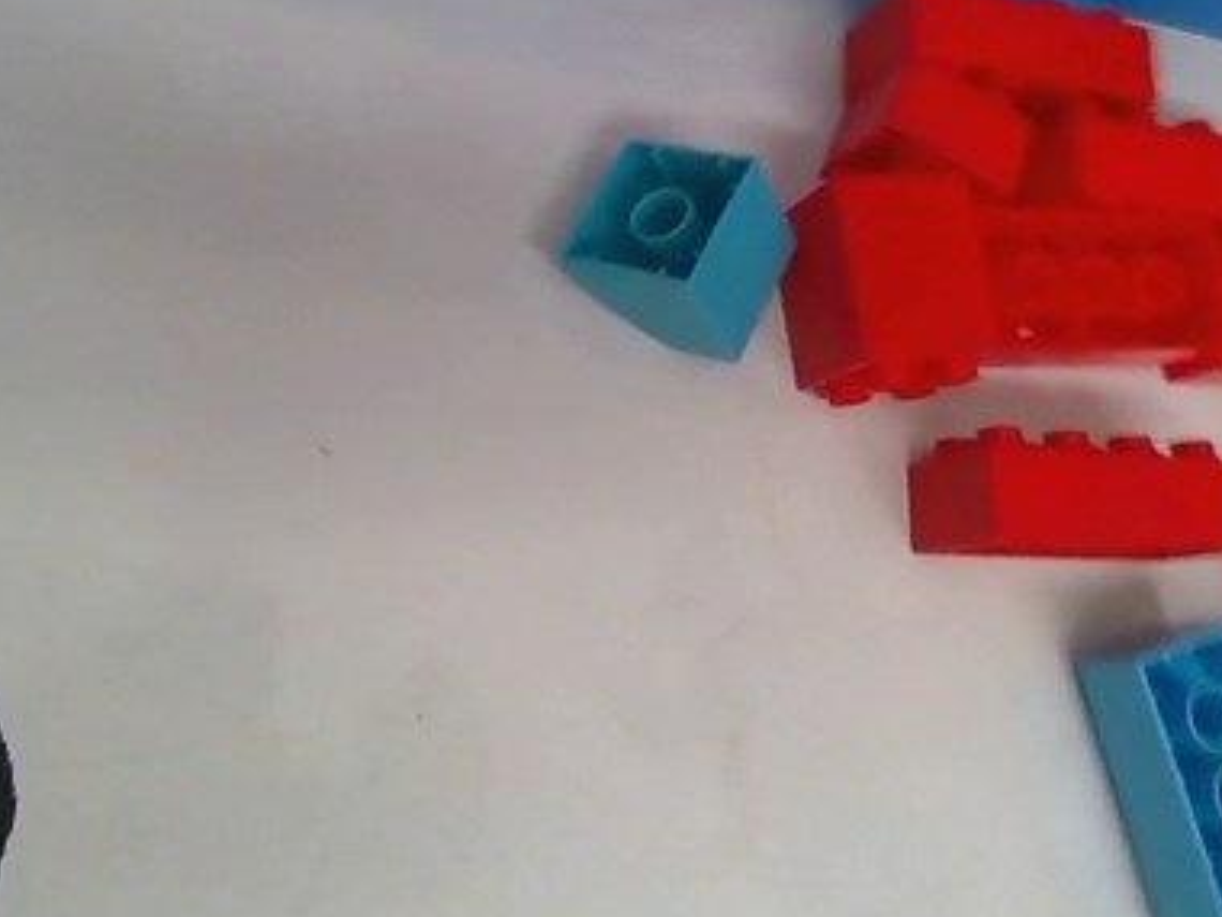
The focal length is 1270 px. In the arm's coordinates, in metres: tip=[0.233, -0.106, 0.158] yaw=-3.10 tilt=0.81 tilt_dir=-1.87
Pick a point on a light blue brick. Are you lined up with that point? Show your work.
Light blue brick: at (680, 242)
Going straight down, the gripper lands at: (344, 703)
Offset right in the image ≈ 0.058 m
Offset up in the image ≈ 0.086 m
Image right, in the arm's axes = (cos(yaw), sin(yaw)) = (cos(-3.10), sin(-3.10)) = (-0.999, -0.042)
Image up, in the arm's axes = (-sin(yaw), cos(yaw)) = (0.042, -0.999)
Move = offset right × image right + offset up × image up = 0.058 × (-0.999, -0.042) + 0.086 × (0.042, -0.999) = (-0.054, -0.088) m
Goal = tip + move = (0.233, -0.106) + (-0.054, -0.088) = (0.179, -0.194) m
Length of the move = √((-0.054)² + (-0.088)²) = 0.103 m
Lined up (within 0.02 m)? 0.103 ≥ 0.02, so no
